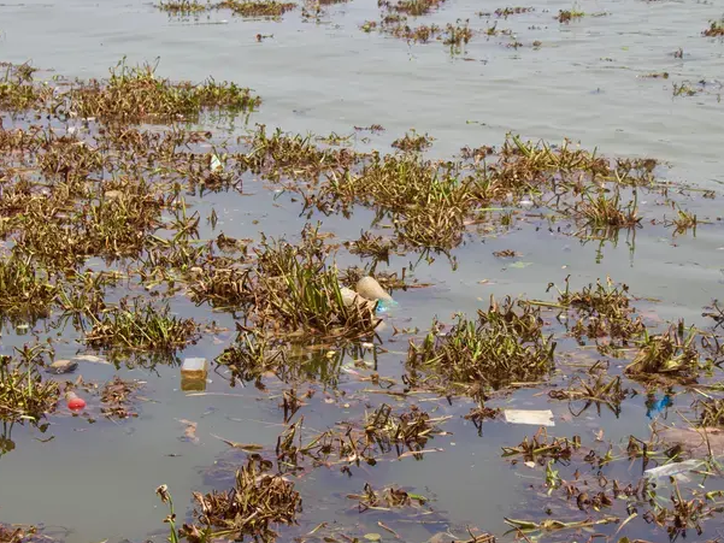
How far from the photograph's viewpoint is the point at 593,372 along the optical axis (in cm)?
615

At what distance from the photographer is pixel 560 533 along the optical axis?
4.67 m

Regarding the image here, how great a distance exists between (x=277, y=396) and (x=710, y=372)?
8.60ft

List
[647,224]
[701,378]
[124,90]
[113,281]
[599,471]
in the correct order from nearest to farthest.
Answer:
1. [599,471]
2. [701,378]
3. [113,281]
4. [647,224]
5. [124,90]

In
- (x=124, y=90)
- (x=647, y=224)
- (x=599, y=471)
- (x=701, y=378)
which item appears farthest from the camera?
(x=124, y=90)

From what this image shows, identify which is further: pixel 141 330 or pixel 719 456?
pixel 141 330

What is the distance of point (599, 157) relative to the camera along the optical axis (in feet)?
36.3

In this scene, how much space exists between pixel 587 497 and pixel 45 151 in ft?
25.5

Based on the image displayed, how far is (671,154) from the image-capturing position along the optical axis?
37.0 feet

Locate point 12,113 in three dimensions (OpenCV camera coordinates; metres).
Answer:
(-4.34, -1.96, 12.58)

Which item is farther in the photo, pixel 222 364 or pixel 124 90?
pixel 124 90

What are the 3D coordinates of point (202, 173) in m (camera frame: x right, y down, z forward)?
(-1.60, -0.98, 10.17)

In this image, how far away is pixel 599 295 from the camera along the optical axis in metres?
7.12

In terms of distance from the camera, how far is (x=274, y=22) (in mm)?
20335

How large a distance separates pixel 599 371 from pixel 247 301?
2.50 m

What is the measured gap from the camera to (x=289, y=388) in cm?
605

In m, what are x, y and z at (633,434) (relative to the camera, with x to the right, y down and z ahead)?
(1.49, 0.89, 5.56)

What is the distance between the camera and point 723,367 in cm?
626

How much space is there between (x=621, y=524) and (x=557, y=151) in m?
7.07

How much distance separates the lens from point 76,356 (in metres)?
6.35

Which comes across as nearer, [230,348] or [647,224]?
[230,348]

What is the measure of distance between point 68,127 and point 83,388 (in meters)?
6.78

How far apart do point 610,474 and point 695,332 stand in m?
1.66
